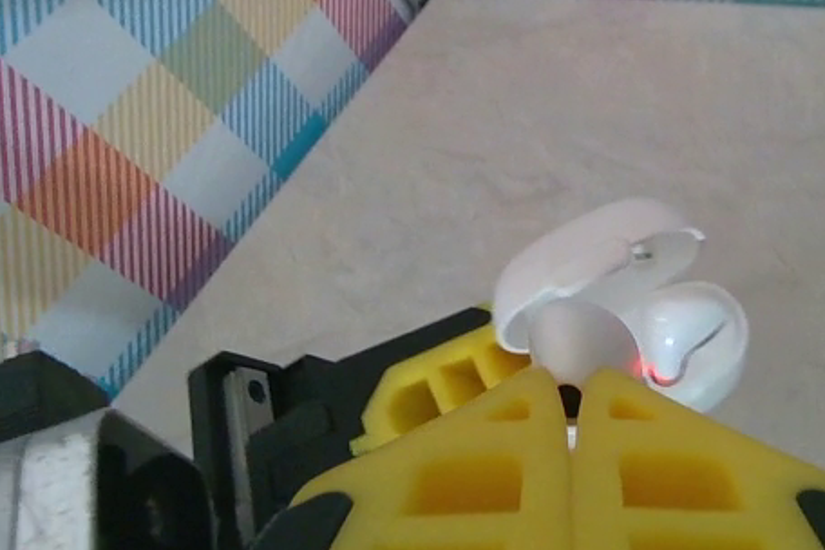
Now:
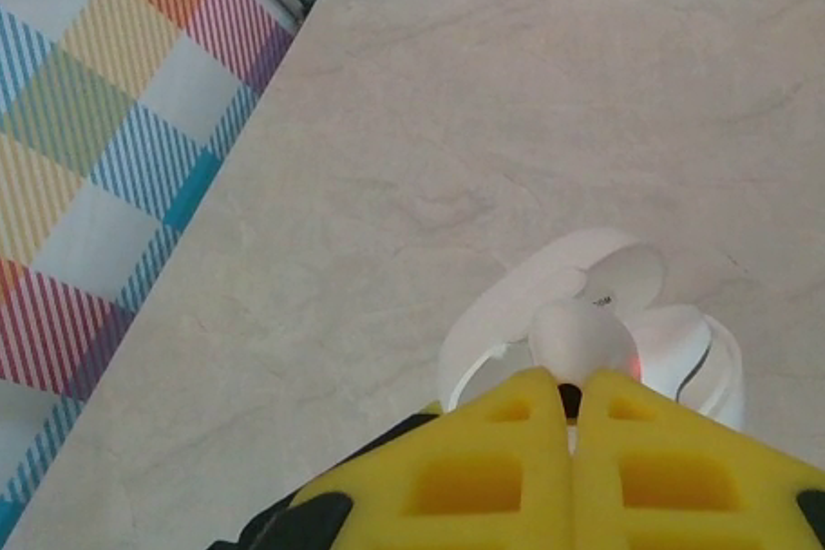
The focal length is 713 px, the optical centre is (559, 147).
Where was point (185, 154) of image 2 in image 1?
[299, 111]
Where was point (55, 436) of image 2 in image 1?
[152, 337]
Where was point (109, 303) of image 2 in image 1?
[215, 229]
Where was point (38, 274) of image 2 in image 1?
[166, 191]
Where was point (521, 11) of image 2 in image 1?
[619, 25]
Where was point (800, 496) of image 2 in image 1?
on the gripper
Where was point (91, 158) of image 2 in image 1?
[224, 100]
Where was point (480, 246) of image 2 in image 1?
[552, 222]
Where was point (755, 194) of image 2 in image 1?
[812, 207]
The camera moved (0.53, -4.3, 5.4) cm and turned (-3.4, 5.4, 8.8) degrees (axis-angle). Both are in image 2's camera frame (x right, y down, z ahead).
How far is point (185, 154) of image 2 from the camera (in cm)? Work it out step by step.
Same point in image 1: (299, 111)
Lens distortion: small
With the camera's turn undone = (299, 111) rotated by (3.4, -5.4, -8.8) degrees = (213, 114)
Shift in y = 114 - 154 = -40 px
Pixels from centre = 114 - 147 = -33 px
Depth = (focal length × move down - pixels from centre × move ahead) / shift = (713 × (-4.3) - (-33) × 5.4) / (-40) = (-3065.9 - (-178.2)) / (-40) = -2887.7 / (-40) = 72.2 cm
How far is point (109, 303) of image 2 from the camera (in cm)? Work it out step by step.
Same point in image 1: (215, 229)
Lens distortion: small
With the camera's turn undone = (215, 229) rotated by (3.4, -5.4, -8.8) degrees = (146, 249)
Shift in y = 249 - 303 = -54 px
Pixels from centre = 249 - 147 = 102 px
Depth = (focal length × move down - pixels from centre × move ahead) / shift = (713 × (-4.3) - 102 × 5.4) / (-54) = (-3065.9 - 550.8) / (-54) = -3616.7 / (-54) = 67.0 cm
